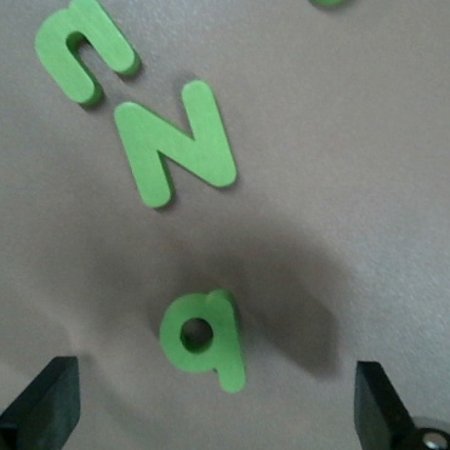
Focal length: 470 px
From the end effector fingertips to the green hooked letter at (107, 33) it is 119 millimeters.
